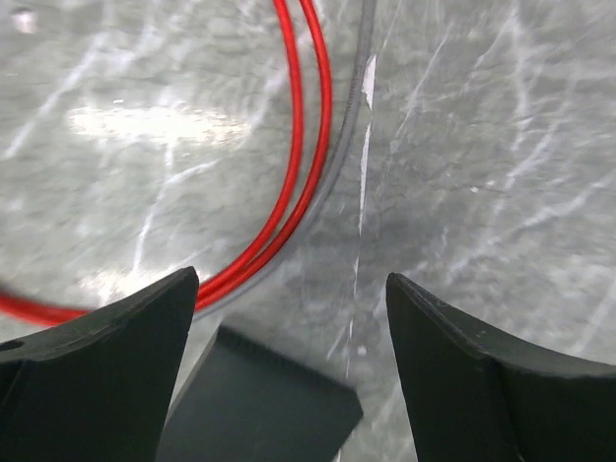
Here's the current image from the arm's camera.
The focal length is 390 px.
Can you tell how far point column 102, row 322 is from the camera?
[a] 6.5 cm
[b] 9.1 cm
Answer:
b
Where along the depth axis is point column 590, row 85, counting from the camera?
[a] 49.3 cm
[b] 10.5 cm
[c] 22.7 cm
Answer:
c
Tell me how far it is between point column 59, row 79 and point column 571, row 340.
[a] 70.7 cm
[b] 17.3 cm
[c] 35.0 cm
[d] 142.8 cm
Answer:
c
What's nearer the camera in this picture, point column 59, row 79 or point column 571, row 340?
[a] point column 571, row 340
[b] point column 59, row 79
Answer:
b
